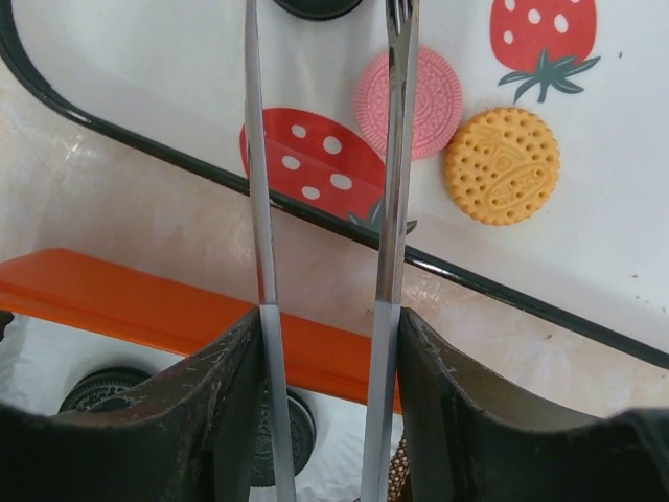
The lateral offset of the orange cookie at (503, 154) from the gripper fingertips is 69 millimetres to the right.
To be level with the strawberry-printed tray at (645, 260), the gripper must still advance 51 millimetres.
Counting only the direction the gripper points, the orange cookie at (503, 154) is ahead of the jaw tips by 71 millimetres.
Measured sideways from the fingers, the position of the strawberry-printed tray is 144 millimetres to the right.
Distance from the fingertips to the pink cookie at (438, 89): 104 millimetres.
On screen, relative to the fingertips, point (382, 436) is lower.
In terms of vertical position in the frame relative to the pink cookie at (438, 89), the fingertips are further down.
